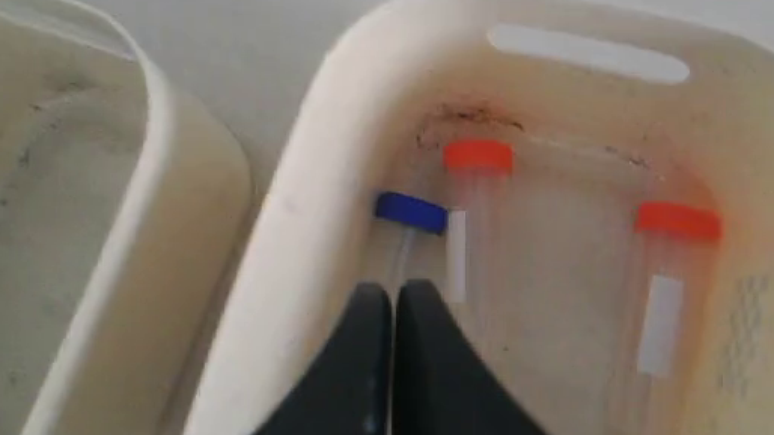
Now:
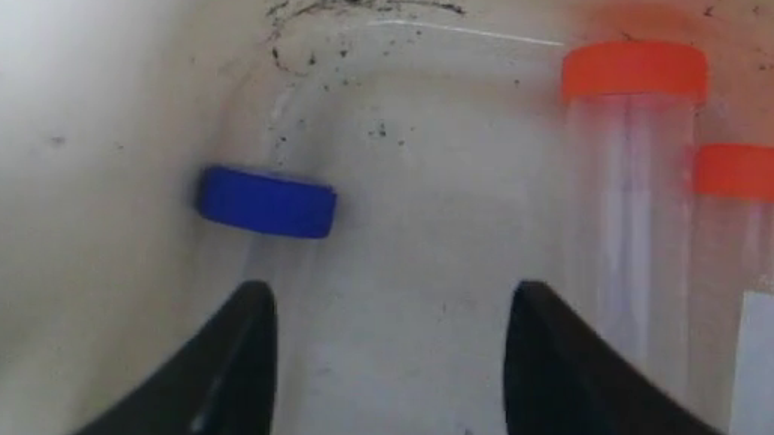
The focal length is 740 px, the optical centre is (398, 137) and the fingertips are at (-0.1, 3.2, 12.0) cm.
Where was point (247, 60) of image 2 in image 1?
[404, 140]
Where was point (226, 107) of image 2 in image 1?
[392, 163]
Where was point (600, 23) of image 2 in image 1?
[594, 140]
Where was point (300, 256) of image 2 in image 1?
[426, 243]
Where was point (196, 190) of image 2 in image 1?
[375, 204]
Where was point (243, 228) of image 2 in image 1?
[398, 222]
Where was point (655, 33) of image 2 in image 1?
[625, 146]
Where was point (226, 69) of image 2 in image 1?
[393, 145]
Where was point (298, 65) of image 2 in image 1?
[430, 145]
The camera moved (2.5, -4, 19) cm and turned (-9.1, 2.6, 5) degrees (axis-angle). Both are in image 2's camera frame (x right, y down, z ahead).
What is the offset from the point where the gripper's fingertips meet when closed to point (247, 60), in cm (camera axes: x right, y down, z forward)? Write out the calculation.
In image 1: (404, 140)
Lens distortion: small
With the camera's turn undone = (404, 140) rotated by (9.1, -2.6, -5) degrees = (365, 23)
Shift in x = 365 − 247 = 118 px
Pixels from centre = 365 − 398 = -33 px
Depth = (focal length × move right − pixels from centre × move ahead) / shift = (740 × 2.5 − (-33) × 19) / 118 = (1850 − (-627)) / 118 = 2477 / 118 = 21.0 cm
Right of the camera = (x − centre x) × depth / focal length = (247 − 398) × 21.0 / 740 = -4.3 cm
Down from the camera = (y − centre y) × depth / focal length = (60 − 137) × 21.0 / 740 = -2.2 cm
From the fingertips = (right, down, depth) − fingertips = (-4.3, -2.2, 21.0) − (-0.1, 3.2, 12.0) = (-4.2, -5.4, 9.0) cm
Between the fingers? no
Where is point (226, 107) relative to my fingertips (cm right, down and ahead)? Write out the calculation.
In image 1: (392, 163)
Lens distortion: small
With the camera's turn undone = (392, 163) rotated by (9.1, -2.6, -5) degrees = (355, 47)
Shift in x = 355 − 226 = 129 px
Pixels from centre = 355 − 398 = -43 px
Depth = (focal length × move right − pixels from centre × move ahead) / shift = (740 × 2.5 − (-43) × 19) / 129 = (1850 − (-817)) / 129 = 2667 / 129 = 20.7 cm
Right of the camera = (x − centre x) × depth / focal length = (226 − 398) × 20.7 / 740 = -4.8 cm
Down from the camera = (y − centre y) × depth / focal length = (107 − 137) × 20.7 / 740 = -0.8 cm
From the fingertips = (right, down, depth) − fingertips = (-4.8, -0.8, 20.7) − (-0.1, 3.2, 12.0) = (-4.7, -4.0, 8.7) cm
Between the fingers? no
